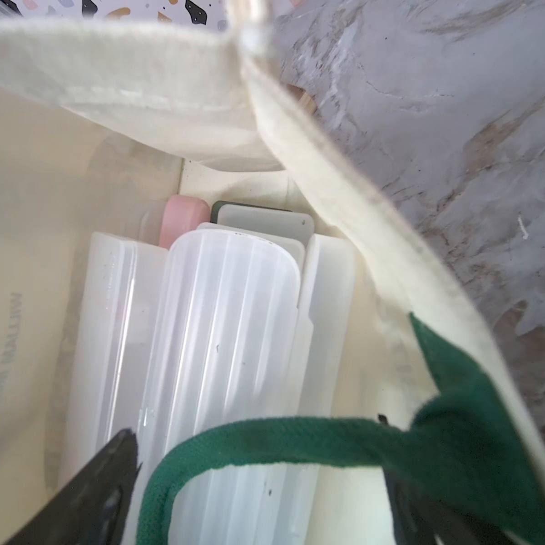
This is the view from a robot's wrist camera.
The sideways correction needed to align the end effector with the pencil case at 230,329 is 0.6 inches to the left.
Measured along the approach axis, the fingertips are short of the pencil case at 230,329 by 2.1 inches.
